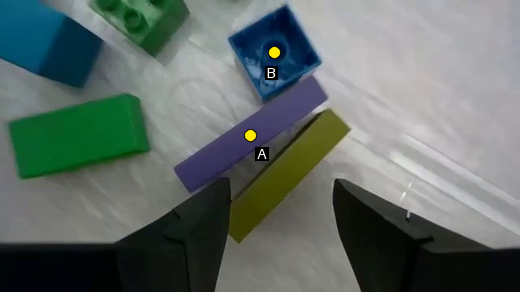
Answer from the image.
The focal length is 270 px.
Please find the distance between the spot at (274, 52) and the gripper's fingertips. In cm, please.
6.7 cm
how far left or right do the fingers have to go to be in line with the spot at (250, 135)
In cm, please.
1.5 cm to the left
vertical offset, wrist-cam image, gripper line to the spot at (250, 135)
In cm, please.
1.8 cm up
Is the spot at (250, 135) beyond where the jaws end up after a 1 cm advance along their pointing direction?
yes
